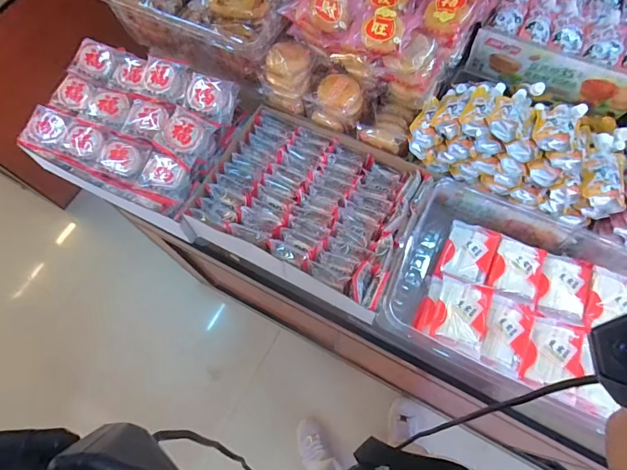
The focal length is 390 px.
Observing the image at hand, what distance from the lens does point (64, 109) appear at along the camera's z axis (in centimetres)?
71.3

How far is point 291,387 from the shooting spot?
142.8cm

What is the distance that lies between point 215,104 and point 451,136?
0.401 meters

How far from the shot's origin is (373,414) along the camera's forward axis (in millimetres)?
1367

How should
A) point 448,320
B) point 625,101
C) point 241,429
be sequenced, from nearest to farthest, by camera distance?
point 448,320
point 625,101
point 241,429

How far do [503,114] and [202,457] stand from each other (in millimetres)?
1388

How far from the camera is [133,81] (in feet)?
2.339

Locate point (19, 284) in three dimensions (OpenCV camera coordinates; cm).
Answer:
(-158.8, 26.7, 210.3)

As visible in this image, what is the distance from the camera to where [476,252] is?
0.645 m

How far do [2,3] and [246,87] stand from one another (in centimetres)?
104.9

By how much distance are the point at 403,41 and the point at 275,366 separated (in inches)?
47.18

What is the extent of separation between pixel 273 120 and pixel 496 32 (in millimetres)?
413

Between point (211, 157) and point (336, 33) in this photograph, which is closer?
point (336, 33)

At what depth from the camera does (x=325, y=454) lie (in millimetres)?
1260

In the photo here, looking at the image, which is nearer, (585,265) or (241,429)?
(585,265)

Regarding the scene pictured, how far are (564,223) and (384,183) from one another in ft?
0.976

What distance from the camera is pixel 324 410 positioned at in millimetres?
1390

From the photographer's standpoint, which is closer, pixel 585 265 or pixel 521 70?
pixel 585 265

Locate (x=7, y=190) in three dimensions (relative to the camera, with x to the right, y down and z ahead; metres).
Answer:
(-1.447, -0.212, 1.841)

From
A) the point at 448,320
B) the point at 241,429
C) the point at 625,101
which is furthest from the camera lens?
the point at 241,429

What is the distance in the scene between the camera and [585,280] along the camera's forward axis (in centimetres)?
63.0

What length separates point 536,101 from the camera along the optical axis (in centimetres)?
64.2

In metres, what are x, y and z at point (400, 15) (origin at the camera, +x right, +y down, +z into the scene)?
(0.139, -0.349, 0.619)
